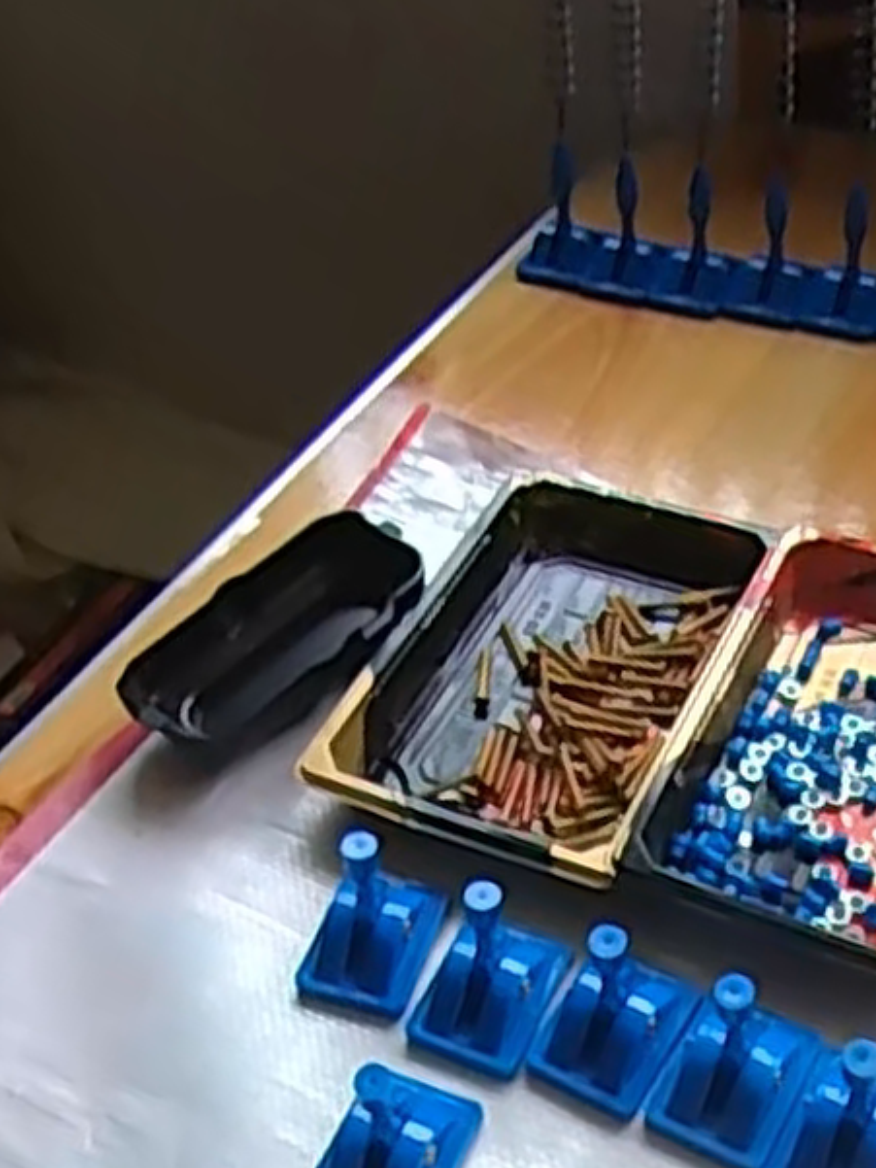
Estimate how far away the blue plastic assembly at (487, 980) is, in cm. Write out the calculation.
Edges: (496, 882), (424, 1051)
True size: about 5.0 cm
Apparent size = sqrt((496 - 424)^2 + (1051 - 882)^2) = 184 px
Focal length: about 1430 px
Depth = focal length * true size / apparent size = 1430 * 5.0 / 184 = 38.9 cm
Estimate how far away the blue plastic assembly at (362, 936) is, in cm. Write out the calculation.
Edges: (372, 832), (316, 1003)
True size: about 5.1 cm
Apparent size = sqrt((372 - 316)^2 + (1003 - 832)^2) = 180 px
Depth = focal length * true size / apparent size = 1430 * 5.1 / 180 = 40.5 cm
